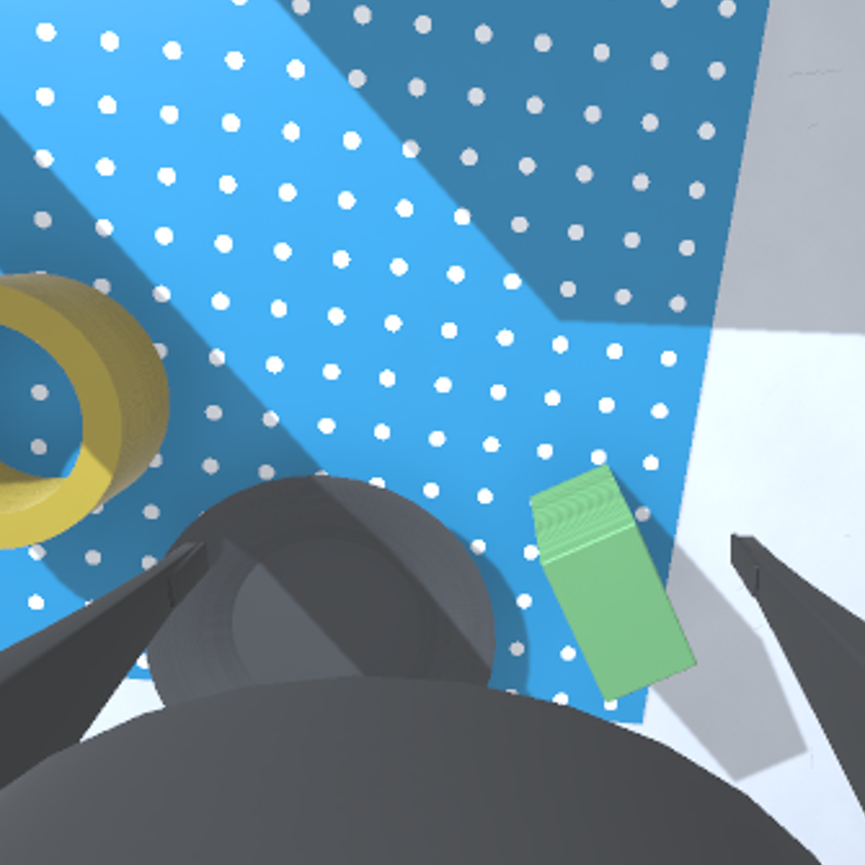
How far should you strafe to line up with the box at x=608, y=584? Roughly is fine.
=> Best guess: 4 cm to the right.
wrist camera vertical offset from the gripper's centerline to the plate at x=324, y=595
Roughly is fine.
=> 11 cm down in the tool frame.
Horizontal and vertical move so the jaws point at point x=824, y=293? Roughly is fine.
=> About 15 cm to the right and 3 cm up.
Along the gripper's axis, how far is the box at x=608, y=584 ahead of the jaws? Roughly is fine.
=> 13 cm more.
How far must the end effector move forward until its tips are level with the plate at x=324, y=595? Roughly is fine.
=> Still 20 cm.
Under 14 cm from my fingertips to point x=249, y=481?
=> nope
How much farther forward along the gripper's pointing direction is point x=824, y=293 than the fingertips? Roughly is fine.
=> Looks like 22 cm.
